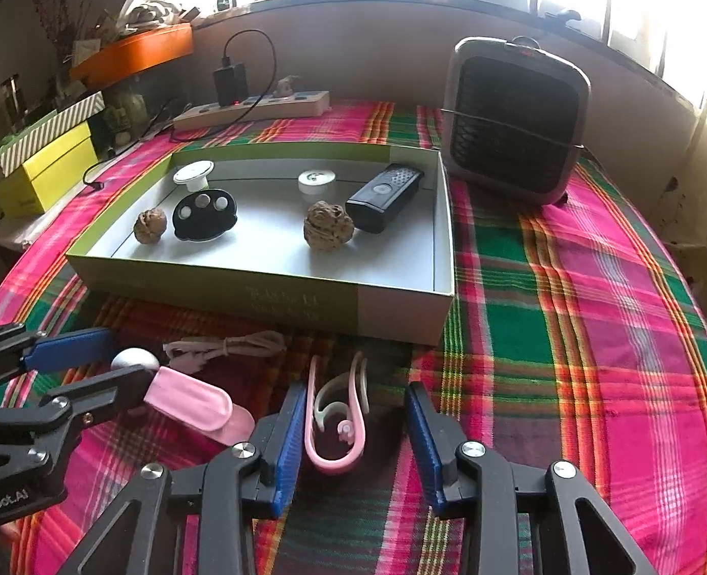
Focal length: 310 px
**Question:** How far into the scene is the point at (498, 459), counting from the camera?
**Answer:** 2.7 inches

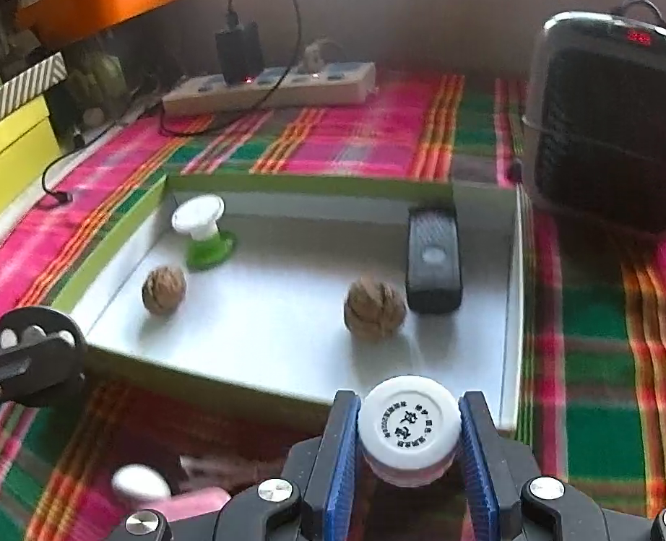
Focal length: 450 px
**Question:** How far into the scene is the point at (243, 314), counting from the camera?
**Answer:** 9.4 inches

